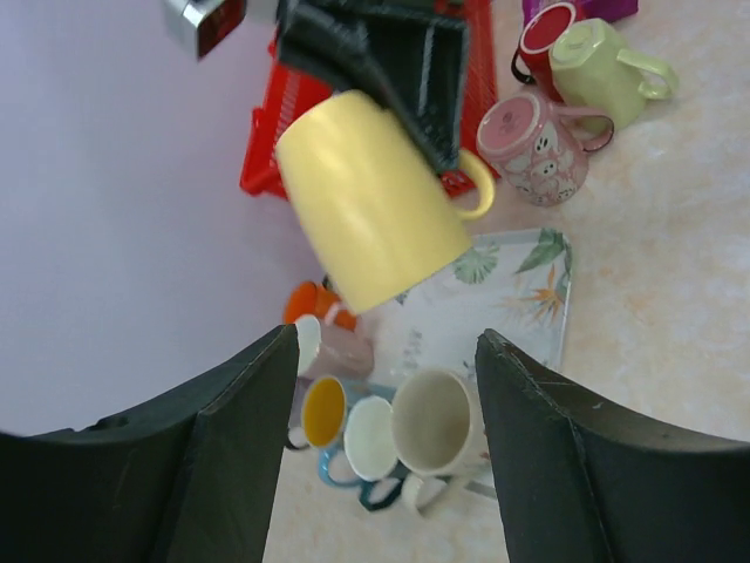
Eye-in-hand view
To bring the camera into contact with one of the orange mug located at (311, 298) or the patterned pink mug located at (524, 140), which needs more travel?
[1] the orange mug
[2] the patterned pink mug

1

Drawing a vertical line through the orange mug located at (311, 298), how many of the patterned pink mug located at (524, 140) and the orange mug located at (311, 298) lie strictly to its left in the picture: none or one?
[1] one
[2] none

2

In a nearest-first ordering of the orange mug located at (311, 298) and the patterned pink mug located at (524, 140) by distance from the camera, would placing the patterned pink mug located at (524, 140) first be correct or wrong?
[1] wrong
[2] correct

2

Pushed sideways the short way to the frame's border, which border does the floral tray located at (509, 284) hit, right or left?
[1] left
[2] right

2

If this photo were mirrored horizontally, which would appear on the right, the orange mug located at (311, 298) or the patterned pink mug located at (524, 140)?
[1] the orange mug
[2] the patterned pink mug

1

